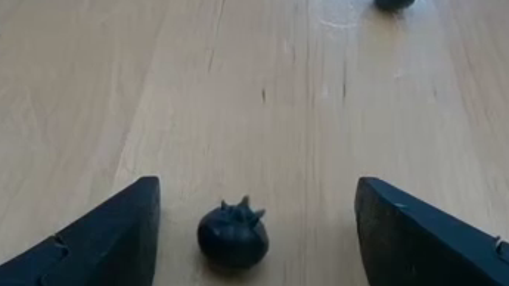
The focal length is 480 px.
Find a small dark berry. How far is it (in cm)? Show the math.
Position in the image: (233, 236)
Opposite edges: (198, 238), (266, 230)
Size in the image = sqrt((266 - 198)^2 + (238 - 230)^2) = 68 px
Actual size: about 1.5 cm
Distance from the camera = focal length * actual size / size in the image = 480 * 1.5 / 68 = 10.6 cm
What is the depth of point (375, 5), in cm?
17.1
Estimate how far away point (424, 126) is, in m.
0.134
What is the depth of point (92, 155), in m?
0.117
